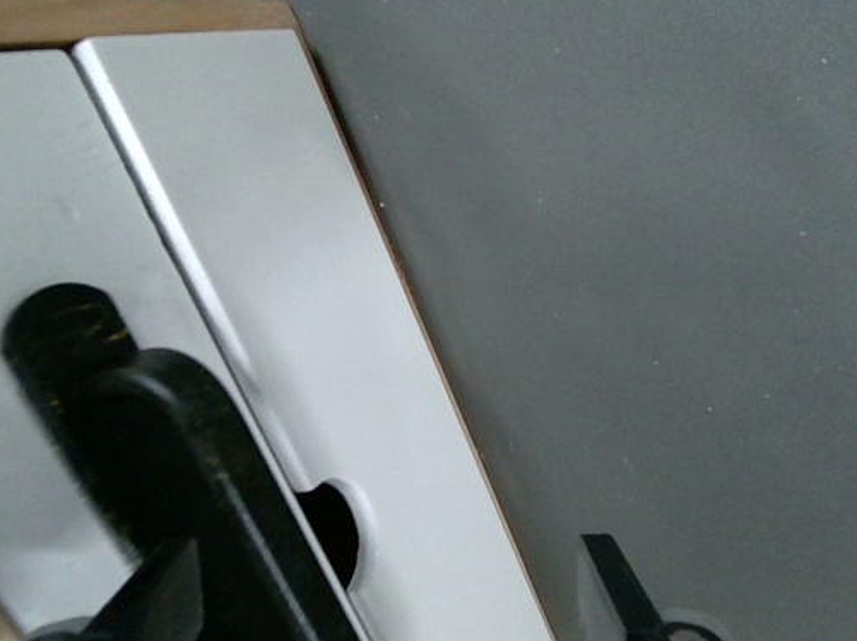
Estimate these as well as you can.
Query: wrist camera vertical offset from the gripper axis to the black handle @ (189, 477)
Result: 30 mm up
Query: I'm aiming for the black handle @ (189, 477): left or right from here?
Result: left
